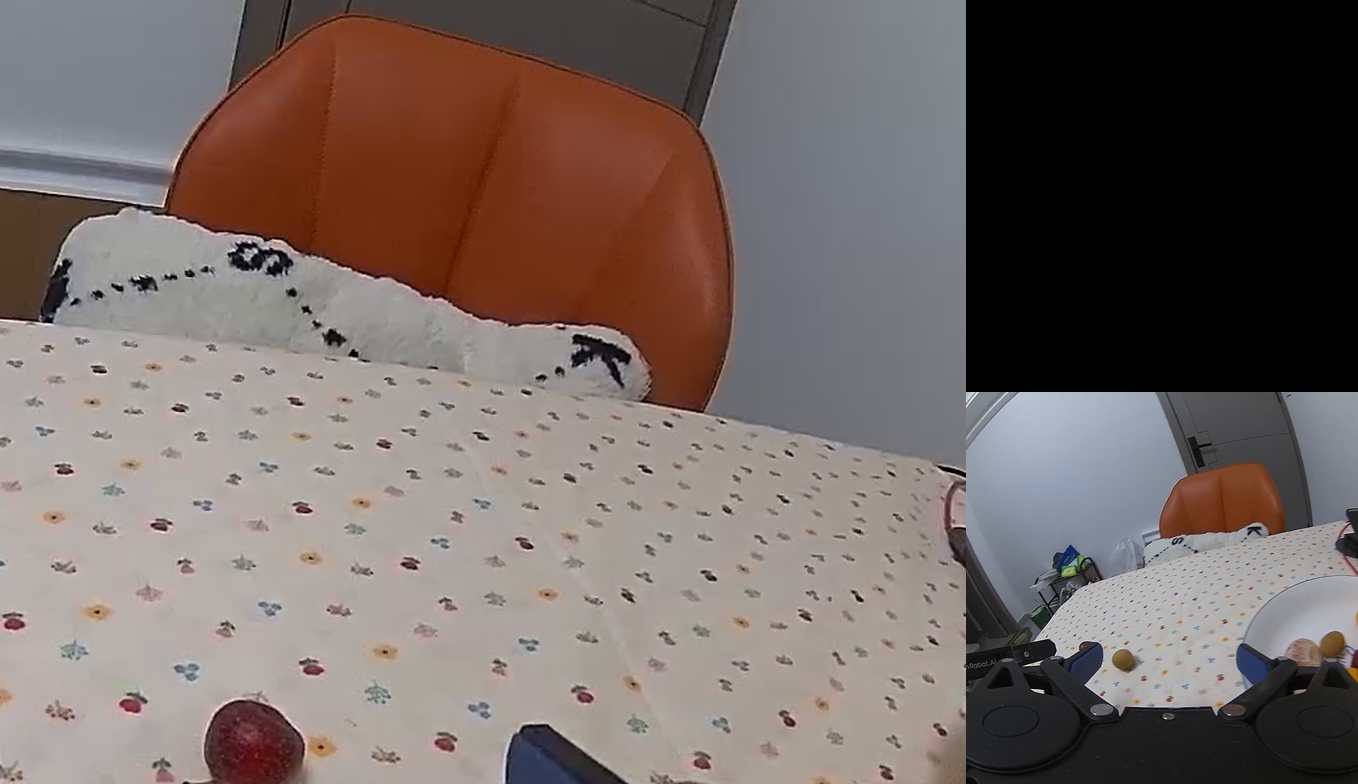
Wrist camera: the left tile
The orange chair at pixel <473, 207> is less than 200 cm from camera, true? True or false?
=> true
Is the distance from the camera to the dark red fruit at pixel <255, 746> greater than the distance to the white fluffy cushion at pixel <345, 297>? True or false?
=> false
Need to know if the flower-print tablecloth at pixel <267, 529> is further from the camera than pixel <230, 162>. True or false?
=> false
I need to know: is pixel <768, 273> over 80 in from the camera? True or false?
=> false
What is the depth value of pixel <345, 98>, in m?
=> 0.797 m
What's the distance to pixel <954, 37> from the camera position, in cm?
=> 122.2 cm
